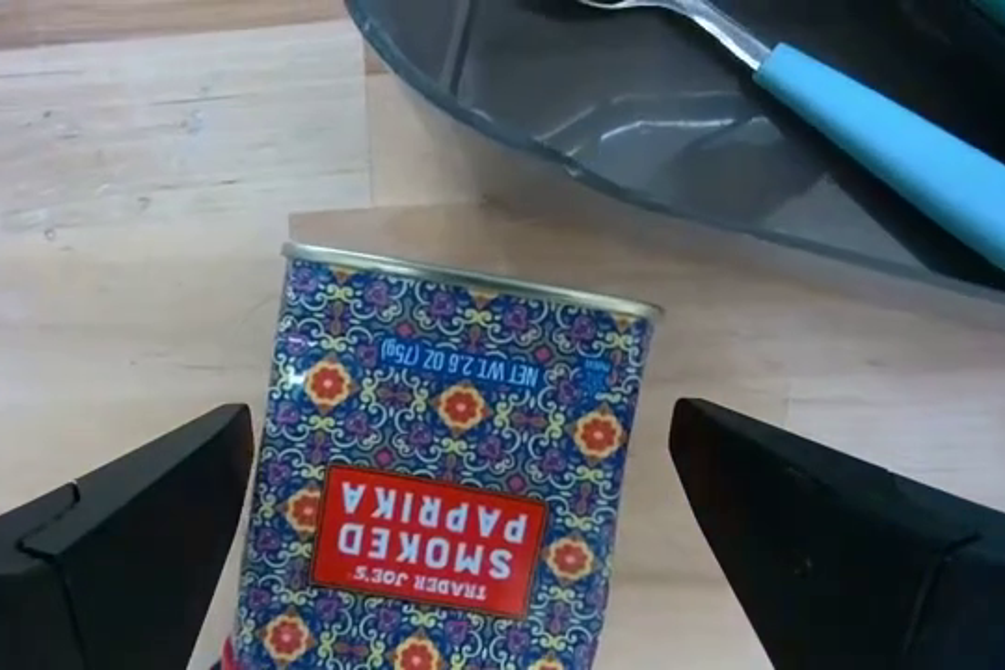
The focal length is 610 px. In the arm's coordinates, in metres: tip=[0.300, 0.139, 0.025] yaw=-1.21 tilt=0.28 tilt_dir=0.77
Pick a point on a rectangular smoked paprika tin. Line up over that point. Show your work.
Rectangular smoked paprika tin: at (456, 375)
Going straight down, the gripper lands at: (478, 434)
Error right in the picture ≈ -0.004 m
Error up in the picture ≈ 0.013 m
Picture right, in the arm's axes = (cos(yaw), sin(yaw)) = (cos(-1.21), sin(-1.21)) = (0.353, -0.936)
Picture up, in the arm's axes = (-sin(yaw), cos(yaw)) = (0.936, 0.353)
Move = error right · picture right + error up · picture up = -0.004 · (0.353, -0.936) + 0.013 · (0.936, 0.353) = (0.011, 0.008) m
New position = tip + move = (0.300, 0.139) + (0.011, 0.008) = (0.311, 0.147) m
Length of the move = √(0.011² + 0.008²) = 0.014 m
Lined up before the move (within 0.02 m)? 0.014 < 0.02, so yes
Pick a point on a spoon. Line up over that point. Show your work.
Spoon: at (940, 174)
Going straight down, the gripper lands at: (478, 434)
Error right in the picture ≈ 0.088 m
Error up in the picture ≈ 0.048 m
Picture right, in the arm's axes = (cos(yaw), sin(yaw)) = (cos(-1.21), sin(-1.21)) = (0.353, -0.936)
Picture up, in the arm's axes = (-sin(yaw), cos(yaw)) = (0.936, 0.353)
Move = error right · picture right + error up · picture up = 0.088 · (0.353, -0.936) + 0.048 · (0.936, 0.353) = (0.076, -0.065) m
New position = tip + move = (0.300, 0.139) + (0.076, -0.065) = (0.376, 0.074) m
Length of the move = √(0.076² + (-0.065)²) = 0.100 m
Lined up before the move (within 0.02 m)? 0.100 ≥ 0.02, so no
